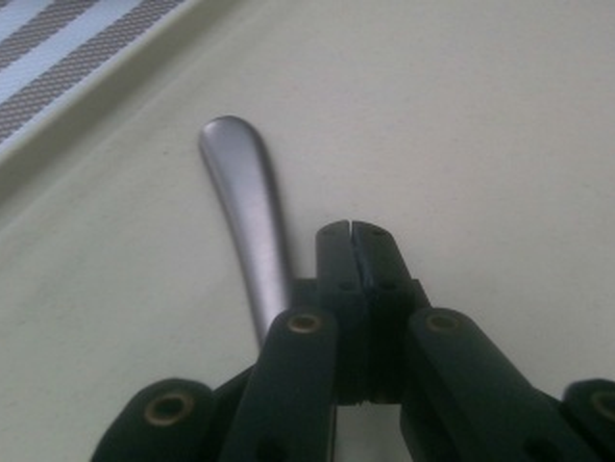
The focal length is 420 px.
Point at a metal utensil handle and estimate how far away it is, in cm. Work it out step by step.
Location: (233, 153)
Endpoints: (233, 231), (279, 218)
Size in pixels = sqrt((279 - 233)**2 + (231 - 218)**2) = 48 px
Actual size ~ 1.3 cm
Distance = focal length * actual size / size in pixels = 420 * 1.3 / 48 = 11.4 cm
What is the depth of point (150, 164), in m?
0.123
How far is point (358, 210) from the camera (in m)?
0.122
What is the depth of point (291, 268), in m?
0.108
